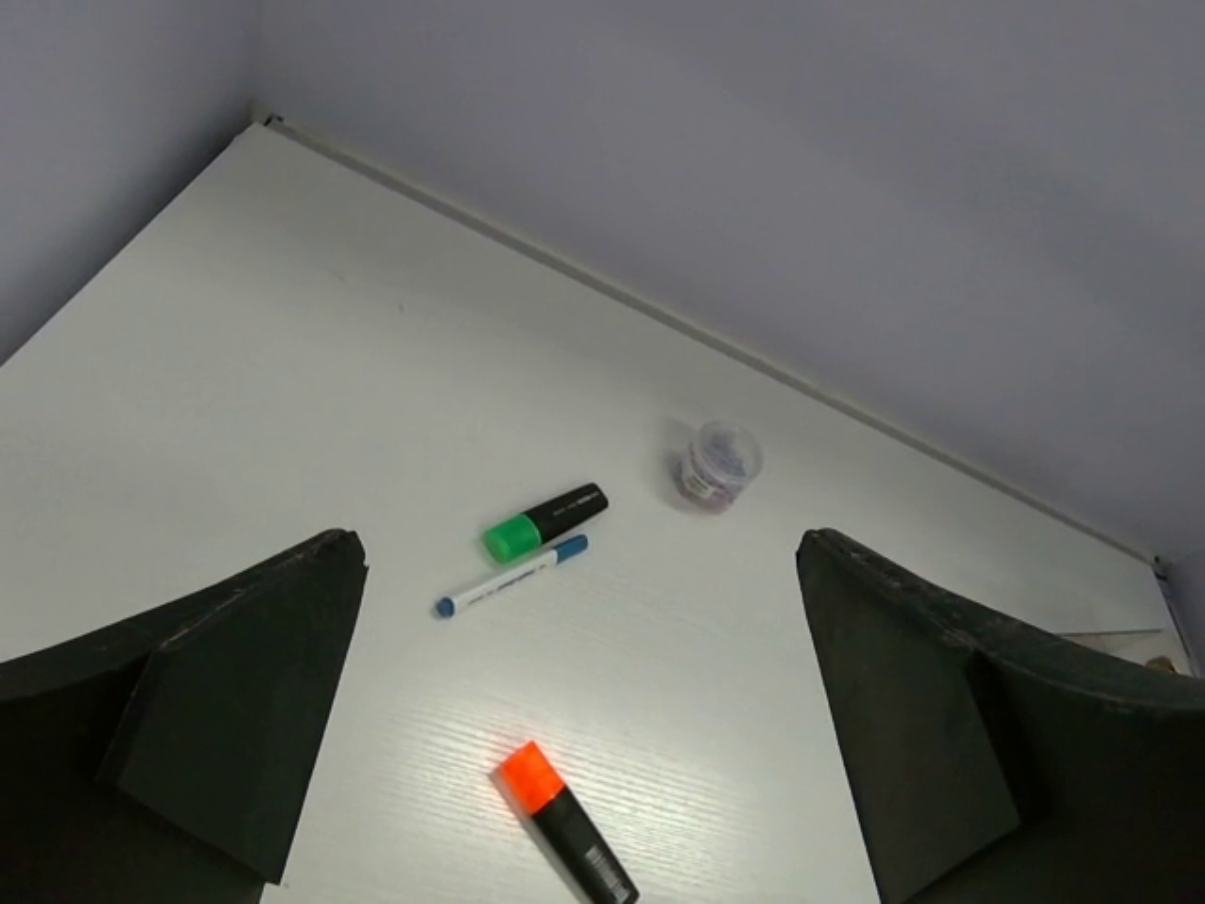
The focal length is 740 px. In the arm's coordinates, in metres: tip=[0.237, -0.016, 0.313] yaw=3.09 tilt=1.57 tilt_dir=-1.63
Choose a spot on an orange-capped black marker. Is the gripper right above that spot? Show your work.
Orange-capped black marker: pixel (541, 791)
Going straight down, the gripper lands at: (339, 842)
Gap right in the picture ≈ 0.102 m
Gap up in the picture ≈ 0.031 m
Picture right, in the arm's axes = (cos(yaw), sin(yaw)) = (cos(3.09), sin(3.09)) = (-0.999, 0.052)
Picture up, in the arm's axes = (-sin(yaw), cos(yaw)) = (-0.052, -0.999)
Move = gap right * picture right + gap up * picture up = 0.102 * (-0.999, 0.052) + 0.031 * (-0.052, -0.999) = (-0.104, -0.026) m
Target = tip + move = (0.237, -0.016) + (-0.104, -0.026) = (0.133, -0.042) m
Distance to move = sqrt((-0.104)^2 + (-0.026)^2) = 0.107 m
Lined up (within 0.02 m)? 0.107 >= 0.02, so no
